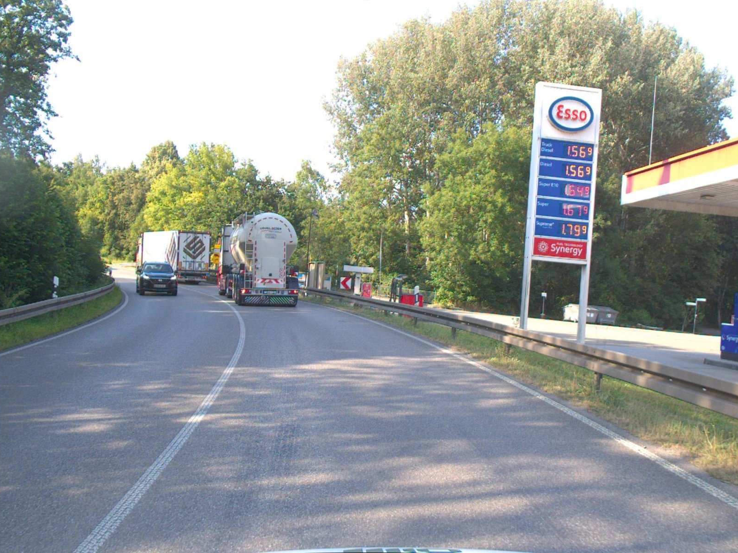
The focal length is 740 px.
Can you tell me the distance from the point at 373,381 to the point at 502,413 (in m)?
2.61

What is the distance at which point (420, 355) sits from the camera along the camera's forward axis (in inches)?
557

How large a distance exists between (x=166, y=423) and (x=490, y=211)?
5296 centimetres

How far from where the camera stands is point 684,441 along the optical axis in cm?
699

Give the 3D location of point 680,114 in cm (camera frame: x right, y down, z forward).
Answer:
(3018, -1500, 7245)

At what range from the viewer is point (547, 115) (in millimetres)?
19740

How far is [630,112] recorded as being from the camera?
7804 centimetres

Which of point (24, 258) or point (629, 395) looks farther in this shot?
point (24, 258)

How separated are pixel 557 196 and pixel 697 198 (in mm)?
5768

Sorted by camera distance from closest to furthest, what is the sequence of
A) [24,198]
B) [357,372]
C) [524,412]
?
1. [524,412]
2. [357,372]
3. [24,198]

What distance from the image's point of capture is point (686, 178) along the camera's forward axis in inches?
790

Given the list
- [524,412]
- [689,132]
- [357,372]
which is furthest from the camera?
[689,132]

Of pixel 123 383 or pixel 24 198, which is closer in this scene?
pixel 123 383

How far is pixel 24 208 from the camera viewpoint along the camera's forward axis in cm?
2118

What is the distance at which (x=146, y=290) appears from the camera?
39.3m

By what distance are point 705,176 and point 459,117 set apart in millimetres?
54418

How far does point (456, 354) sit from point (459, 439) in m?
7.60

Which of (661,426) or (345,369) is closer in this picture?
(661,426)

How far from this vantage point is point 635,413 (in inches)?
330

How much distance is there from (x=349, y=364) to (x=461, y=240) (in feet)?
159

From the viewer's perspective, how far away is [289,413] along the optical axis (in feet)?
26.8

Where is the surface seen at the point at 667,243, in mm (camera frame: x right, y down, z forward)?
(30687, -3256, 76778)

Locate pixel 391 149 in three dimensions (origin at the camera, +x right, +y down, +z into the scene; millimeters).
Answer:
(2158, -11560, 70903)
